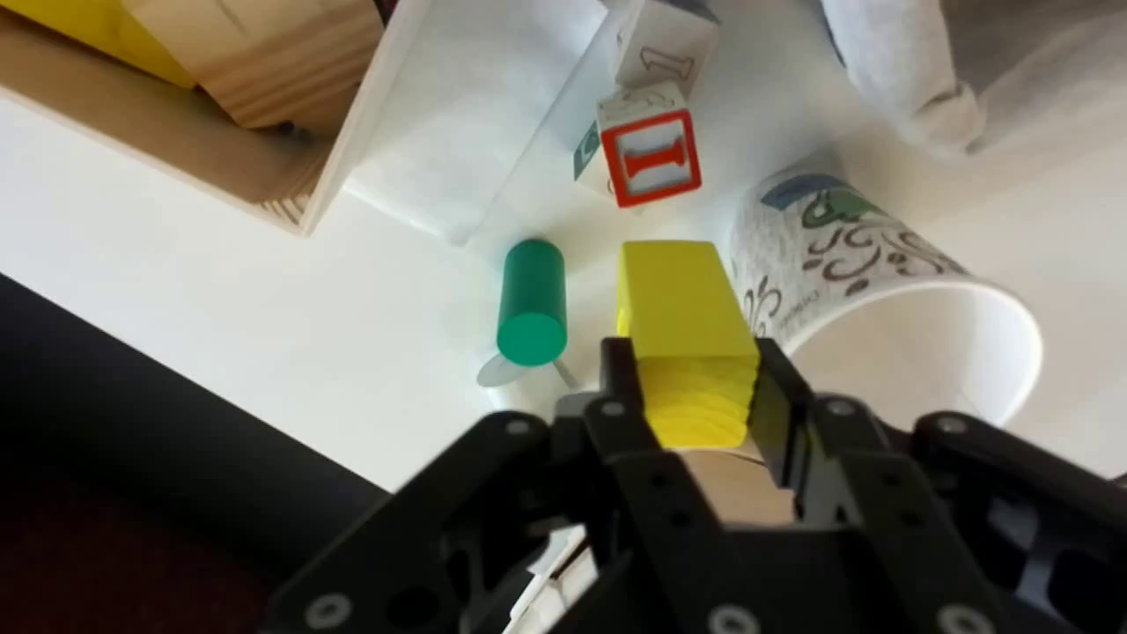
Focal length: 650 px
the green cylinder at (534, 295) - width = 3 cm
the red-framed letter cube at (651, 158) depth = 21 cm
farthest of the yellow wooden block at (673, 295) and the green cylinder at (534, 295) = The green cylinder
